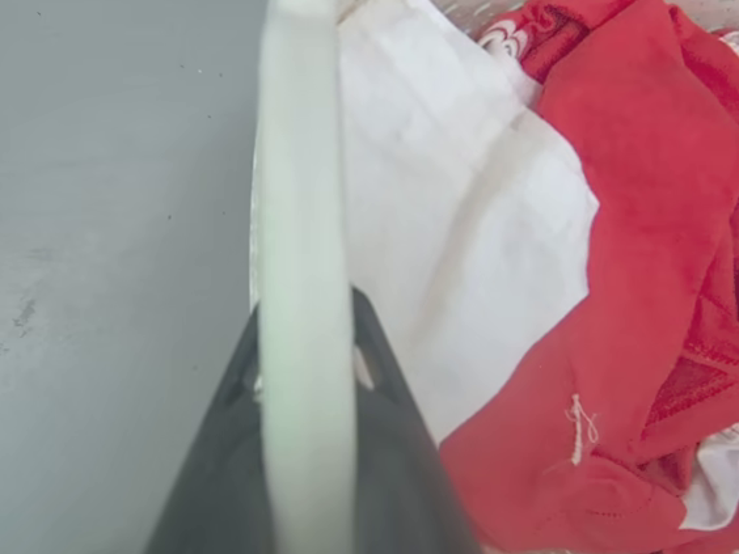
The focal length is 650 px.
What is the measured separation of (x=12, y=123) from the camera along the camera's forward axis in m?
0.438

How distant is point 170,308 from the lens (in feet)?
1.360

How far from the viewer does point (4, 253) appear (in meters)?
0.417

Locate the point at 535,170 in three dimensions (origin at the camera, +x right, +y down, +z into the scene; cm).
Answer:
(5.4, -3.5, 21.5)

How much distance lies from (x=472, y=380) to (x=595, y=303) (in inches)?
1.98

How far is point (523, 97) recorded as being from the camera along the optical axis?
0.229 meters

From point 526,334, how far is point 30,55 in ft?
1.339

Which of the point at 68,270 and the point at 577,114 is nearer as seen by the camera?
the point at 577,114

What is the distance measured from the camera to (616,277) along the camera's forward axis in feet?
0.737

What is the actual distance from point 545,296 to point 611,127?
6.4cm

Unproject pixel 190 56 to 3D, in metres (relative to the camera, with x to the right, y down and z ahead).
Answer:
(-0.132, -0.163, 0.466)

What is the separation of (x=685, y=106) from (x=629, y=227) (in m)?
0.047

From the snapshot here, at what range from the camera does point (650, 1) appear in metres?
0.240

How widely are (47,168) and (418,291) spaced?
1.124 feet

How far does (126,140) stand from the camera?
18.03 inches

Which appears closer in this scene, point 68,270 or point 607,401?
point 607,401

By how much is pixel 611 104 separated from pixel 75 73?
0.379 metres

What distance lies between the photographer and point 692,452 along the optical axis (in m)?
0.259

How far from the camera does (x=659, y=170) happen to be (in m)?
0.226

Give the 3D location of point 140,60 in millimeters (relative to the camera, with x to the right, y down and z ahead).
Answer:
(-167, -159, 460)
